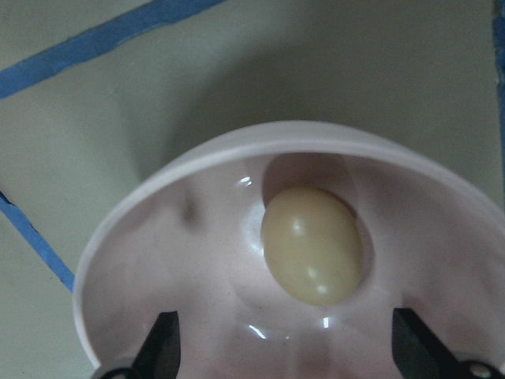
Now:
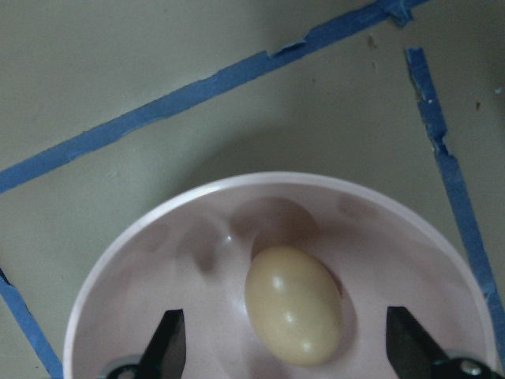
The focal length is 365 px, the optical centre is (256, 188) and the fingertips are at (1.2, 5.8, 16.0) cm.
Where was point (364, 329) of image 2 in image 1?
[381, 268]
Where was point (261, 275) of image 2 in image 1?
[280, 220]
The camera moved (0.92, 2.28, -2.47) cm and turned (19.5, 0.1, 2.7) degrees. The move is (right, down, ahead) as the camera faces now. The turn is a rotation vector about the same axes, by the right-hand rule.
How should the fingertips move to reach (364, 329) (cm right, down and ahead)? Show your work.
In image 1: (381, 268)
Lens distortion: small
Without the rotation = (381, 268) rotated by (-19.5, -0.1, -2.7) degrees = (406, 407)
Shift in y = 407 - 329 = 78 px
Pixels from centre = 407 - 188 = 219 px
Depth = (focal length * move down - pixels from centre * move ahead) / shift = (365 * 2.28 - 219 * (-2.47)) / 78 = (832.2 - (-540.93)) / 78 = 1373.13 / 78 = 17.6 cm
Right of the camera = (x - centre x) * depth / focal length = (364 - 256) * 17.6 / 365 = 5.2 cm
Down from the camera = (y - centre y) * depth / focal length = (329 - 188) * 17.6 / 365 = 6.8 cm
From the fingertips = (right, down, depth) - fingertips = (5.2, 6.8, 17.6) - (1.2, 5.8, 16.0) = (4.0, 1.0, 1.6) cm
Between the fingers? maybe
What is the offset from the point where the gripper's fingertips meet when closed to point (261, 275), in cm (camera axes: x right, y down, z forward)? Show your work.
In image 1: (280, 220)
Lens distortion: small
Without the rotation = (280, 220) rotated by (-19.5, -0.1, -2.7) degrees = (286, 353)
Shift in y = 353 - 275 = 78 px
Pixels from centre = 353 - 188 = 165 px
Depth = (focal length * move down - pixels from centre * move ahead) / shift = (365 * 2.28 - 165 * (-2.47)) / 78 = (832.2 - (-407.55)) / 78 = 1239.75 / 78 = 15.9 cm
Right of the camera = (x - centre x) * depth / focal length = (261 - 256) * 15.9 / 365 = 0.2 cm
Down from the camera = (y - centre y) * depth / focal length = (275 - 188) * 15.9 / 365 = 3.8 cm
From the fingertips = (right, down, depth) - fingertips = (0.2, 3.8, 15.9) - (1.2, 5.8, 16.0) = (-1.0, -2.0, -0.1) cm
Between the fingers? no
